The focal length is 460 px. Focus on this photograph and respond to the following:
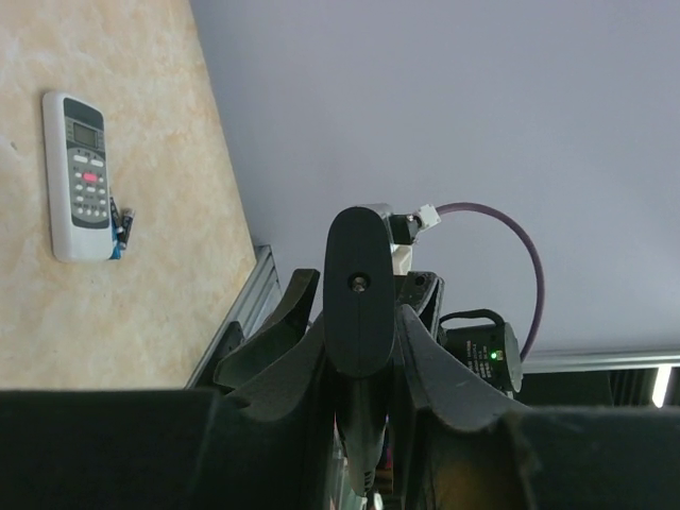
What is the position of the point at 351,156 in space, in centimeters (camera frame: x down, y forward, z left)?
(-16.1, 75.5, -1.9)

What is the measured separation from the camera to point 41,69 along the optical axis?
37.1cm

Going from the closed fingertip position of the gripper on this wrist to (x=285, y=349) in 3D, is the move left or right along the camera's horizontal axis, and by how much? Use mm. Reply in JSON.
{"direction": "left", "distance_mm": 46}

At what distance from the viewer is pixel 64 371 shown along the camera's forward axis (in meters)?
0.370

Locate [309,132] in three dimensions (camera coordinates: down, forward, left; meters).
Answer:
(-0.198, 0.745, 0.048)

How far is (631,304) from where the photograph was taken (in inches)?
32.24

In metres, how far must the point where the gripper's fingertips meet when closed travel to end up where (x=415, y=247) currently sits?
0.684

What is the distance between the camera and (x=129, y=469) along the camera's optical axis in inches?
1.25

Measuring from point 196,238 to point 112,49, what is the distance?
23.2cm

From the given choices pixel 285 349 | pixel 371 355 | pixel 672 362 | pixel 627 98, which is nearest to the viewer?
pixel 371 355

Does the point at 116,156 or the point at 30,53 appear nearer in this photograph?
the point at 30,53

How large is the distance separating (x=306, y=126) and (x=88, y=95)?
369mm

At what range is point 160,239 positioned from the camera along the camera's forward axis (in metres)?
0.518

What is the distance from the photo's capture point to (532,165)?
722 millimetres

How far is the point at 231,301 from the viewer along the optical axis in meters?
0.690

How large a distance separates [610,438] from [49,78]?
45.5cm

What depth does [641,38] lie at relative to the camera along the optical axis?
61.6 centimetres

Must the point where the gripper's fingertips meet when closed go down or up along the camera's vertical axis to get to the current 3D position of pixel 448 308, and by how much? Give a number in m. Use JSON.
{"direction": "down", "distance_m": 0.084}

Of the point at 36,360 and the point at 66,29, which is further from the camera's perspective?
the point at 66,29

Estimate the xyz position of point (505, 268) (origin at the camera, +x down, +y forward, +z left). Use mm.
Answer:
(24, 818, -301)

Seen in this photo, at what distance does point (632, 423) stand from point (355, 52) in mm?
718

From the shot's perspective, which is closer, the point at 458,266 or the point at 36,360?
the point at 36,360

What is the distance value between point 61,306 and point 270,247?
1.645 ft

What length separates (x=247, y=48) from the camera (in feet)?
2.282

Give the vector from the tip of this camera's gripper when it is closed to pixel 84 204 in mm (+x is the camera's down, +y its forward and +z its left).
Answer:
(-60, 232, 215)

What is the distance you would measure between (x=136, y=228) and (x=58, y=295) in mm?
121

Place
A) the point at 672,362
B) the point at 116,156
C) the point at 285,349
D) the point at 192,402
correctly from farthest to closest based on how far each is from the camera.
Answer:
the point at 672,362
the point at 116,156
the point at 285,349
the point at 192,402
